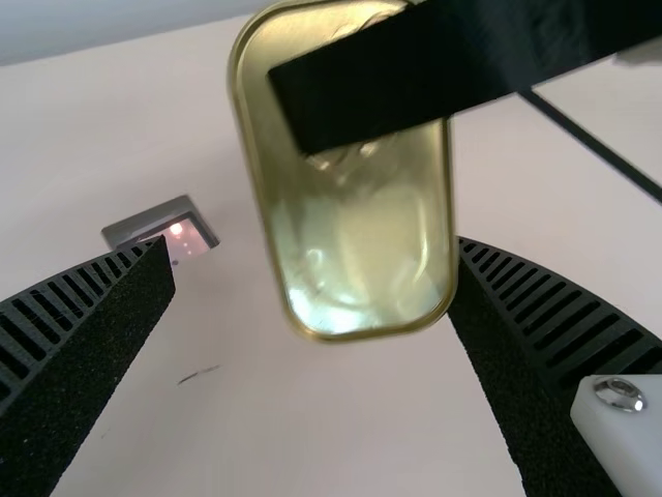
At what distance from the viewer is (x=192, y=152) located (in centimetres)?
31.6

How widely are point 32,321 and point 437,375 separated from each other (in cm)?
21.9

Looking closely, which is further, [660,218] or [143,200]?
[660,218]

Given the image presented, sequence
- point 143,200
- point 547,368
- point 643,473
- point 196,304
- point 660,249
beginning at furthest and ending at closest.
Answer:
point 660,249 → point 143,200 → point 196,304 → point 547,368 → point 643,473

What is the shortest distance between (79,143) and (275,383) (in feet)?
0.772

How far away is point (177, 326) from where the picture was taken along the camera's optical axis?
24.0cm

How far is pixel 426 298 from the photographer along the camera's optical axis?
0.111 meters

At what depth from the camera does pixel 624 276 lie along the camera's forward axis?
317mm

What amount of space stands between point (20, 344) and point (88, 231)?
0.687 feet

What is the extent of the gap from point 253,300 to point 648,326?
0.945 feet

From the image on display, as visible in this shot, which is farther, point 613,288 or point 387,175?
point 613,288

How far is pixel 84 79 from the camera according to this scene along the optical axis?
13.49 inches

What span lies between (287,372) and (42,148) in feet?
0.806

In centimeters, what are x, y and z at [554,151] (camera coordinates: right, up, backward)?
(21.8, 8.8, -39.0)

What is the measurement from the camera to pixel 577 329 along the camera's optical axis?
8.0cm

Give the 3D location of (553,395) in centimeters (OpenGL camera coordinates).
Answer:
(3.9, -2.7, -7.0)

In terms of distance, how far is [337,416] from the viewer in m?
0.228

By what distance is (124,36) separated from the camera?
0.416 metres

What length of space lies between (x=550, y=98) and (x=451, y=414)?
36.9cm

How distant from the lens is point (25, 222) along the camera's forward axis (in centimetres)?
26.2

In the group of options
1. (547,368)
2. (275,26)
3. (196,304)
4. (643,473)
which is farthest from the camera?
(196,304)

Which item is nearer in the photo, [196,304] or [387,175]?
[387,175]

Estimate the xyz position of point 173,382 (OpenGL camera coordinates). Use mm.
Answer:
(-88, -78, -223)
